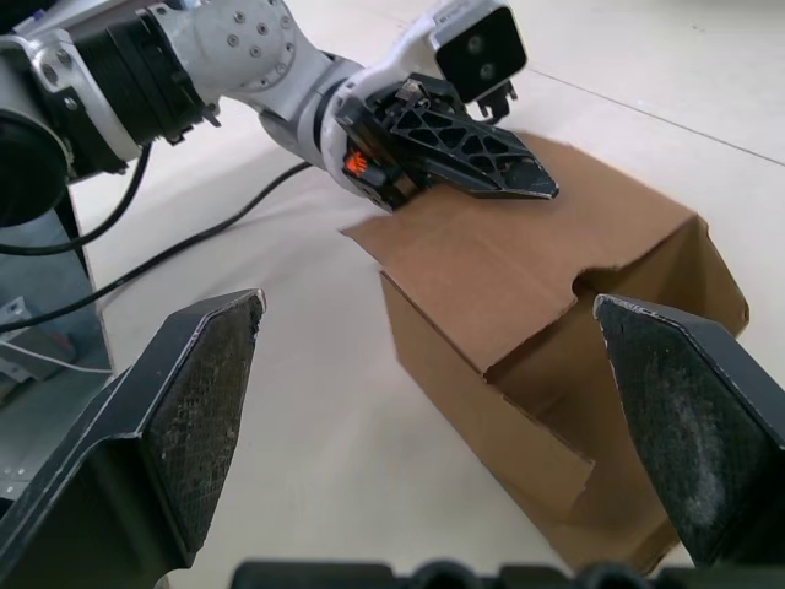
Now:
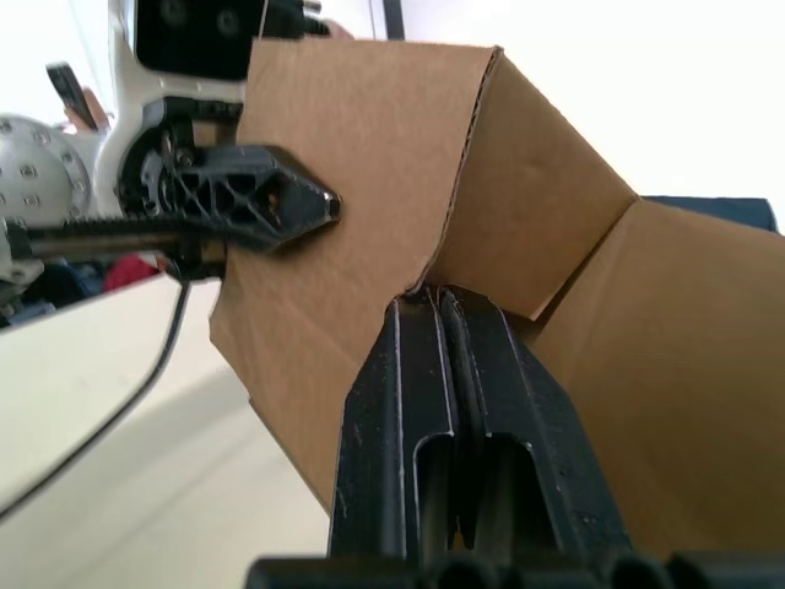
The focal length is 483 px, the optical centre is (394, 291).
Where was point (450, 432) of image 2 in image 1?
on the gripper
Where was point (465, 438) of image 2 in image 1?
on the gripper
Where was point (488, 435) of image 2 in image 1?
on the gripper
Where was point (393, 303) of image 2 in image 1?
on the gripper
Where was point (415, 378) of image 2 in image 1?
on the gripper
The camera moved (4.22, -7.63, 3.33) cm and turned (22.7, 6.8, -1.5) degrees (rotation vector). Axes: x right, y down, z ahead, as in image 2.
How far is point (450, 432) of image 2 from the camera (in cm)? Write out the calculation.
Match in image 1: it moves with the camera, so can't triangulate
Estimated depth ≈ 5.8 cm
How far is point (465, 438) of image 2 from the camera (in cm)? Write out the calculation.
Match in image 1: it moves with the camera, so can't triangulate
Estimated depth ≈ 6.3 cm
